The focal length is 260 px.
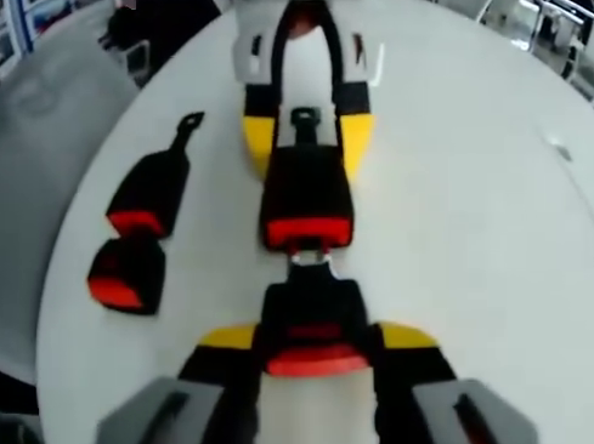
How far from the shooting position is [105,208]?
18.8 centimetres

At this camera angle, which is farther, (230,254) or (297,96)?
(297,96)

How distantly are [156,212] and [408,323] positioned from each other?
0.162m

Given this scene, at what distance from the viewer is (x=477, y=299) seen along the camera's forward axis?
4.87 inches

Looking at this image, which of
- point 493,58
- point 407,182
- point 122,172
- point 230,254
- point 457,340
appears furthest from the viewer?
point 493,58

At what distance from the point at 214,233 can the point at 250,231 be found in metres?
0.025

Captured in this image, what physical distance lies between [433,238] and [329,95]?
18.6 centimetres

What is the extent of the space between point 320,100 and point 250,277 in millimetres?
194

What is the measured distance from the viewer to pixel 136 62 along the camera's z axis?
49.32 inches

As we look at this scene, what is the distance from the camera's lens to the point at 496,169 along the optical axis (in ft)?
0.589

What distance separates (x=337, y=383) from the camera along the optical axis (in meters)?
0.110

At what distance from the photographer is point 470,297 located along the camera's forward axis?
0.125 meters

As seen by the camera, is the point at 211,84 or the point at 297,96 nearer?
the point at 297,96

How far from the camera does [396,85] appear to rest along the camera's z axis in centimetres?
26.1

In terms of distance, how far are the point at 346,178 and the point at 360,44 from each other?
0.090 meters

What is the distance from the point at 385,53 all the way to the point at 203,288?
1.330ft

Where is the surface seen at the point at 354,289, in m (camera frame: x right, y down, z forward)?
(0.028, 0.033, 0.119)

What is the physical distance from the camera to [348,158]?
0.165 metres

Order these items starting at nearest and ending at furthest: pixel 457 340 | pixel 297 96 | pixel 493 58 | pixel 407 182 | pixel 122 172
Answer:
1. pixel 457 340
2. pixel 407 182
3. pixel 122 172
4. pixel 297 96
5. pixel 493 58

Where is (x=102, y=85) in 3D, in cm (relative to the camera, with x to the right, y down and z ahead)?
(-29.4, -20.0, 25.8)

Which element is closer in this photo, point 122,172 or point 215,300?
point 215,300

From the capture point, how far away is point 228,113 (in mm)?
245

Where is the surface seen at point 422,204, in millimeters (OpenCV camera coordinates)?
(88, -12, 165)
